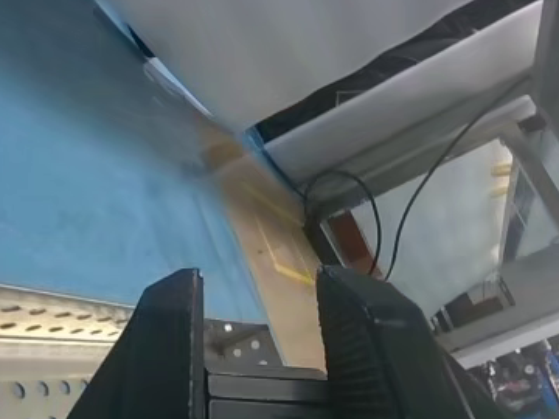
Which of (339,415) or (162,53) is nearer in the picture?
(339,415)

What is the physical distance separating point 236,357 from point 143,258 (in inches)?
4.00

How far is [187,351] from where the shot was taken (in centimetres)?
7.5

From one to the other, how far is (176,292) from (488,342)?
2.951 ft

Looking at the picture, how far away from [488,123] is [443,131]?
99 millimetres

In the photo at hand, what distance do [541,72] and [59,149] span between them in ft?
2.57

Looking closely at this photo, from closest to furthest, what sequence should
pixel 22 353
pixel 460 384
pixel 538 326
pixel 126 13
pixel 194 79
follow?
pixel 460 384, pixel 22 353, pixel 126 13, pixel 194 79, pixel 538 326

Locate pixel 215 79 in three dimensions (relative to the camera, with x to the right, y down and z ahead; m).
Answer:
(-0.074, -0.147, 0.694)

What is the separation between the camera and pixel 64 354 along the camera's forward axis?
0.25 m

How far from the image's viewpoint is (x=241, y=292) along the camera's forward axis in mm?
539

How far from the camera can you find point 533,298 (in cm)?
93.9

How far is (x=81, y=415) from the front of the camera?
6.7cm

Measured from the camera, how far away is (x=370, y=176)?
1.09m

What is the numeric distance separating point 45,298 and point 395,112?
85.1cm

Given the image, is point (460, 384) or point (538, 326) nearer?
point (460, 384)

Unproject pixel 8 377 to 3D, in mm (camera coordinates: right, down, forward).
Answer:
(-100, 63, 213)

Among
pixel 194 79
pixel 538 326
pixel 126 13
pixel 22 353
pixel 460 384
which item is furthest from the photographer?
pixel 538 326

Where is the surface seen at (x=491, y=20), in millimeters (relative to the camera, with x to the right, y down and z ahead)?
(290, -262, 903)

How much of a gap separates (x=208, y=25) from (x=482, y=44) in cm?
47.4

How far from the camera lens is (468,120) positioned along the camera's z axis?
3.495ft

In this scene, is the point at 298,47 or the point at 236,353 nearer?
the point at 236,353

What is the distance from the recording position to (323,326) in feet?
0.32

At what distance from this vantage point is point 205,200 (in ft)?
1.88
